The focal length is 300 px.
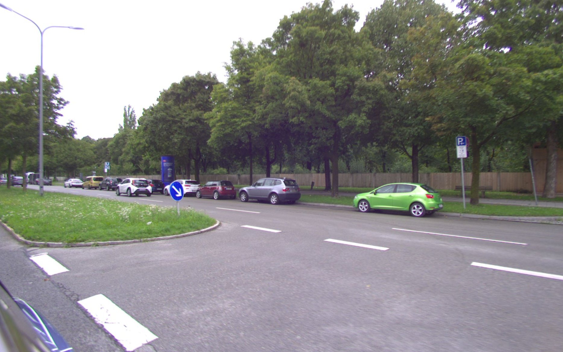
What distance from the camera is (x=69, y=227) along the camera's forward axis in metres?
7.28

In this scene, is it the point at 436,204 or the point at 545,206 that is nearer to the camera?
the point at 436,204

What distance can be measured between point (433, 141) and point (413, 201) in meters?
11.2

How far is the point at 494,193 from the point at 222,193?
20.9 m

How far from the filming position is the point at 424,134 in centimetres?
1800

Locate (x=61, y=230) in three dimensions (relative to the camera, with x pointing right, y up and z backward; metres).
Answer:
(-5.05, -1.22, -6.89)

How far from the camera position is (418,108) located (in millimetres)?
20385

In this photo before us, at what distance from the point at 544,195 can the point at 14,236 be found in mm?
25477

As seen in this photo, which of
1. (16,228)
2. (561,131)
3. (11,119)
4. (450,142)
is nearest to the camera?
(16,228)

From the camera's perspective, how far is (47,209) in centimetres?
1065

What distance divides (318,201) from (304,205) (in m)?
0.94

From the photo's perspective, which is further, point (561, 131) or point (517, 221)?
point (561, 131)

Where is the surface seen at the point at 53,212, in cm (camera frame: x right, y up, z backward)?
(-716, -112, -942)

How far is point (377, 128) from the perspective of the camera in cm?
2071

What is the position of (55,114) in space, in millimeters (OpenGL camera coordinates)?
(-16326, 4283, -21603)

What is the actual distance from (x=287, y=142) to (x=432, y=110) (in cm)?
1667

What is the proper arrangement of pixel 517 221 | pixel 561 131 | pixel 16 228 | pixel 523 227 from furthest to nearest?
pixel 561 131 → pixel 517 221 → pixel 523 227 → pixel 16 228

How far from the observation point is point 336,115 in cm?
1816

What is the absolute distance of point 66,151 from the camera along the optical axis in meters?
79.3

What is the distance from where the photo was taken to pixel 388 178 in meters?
35.4

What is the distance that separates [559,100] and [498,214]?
5.54 metres

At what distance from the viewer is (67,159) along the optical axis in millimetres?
76416

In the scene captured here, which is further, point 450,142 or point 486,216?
point 450,142
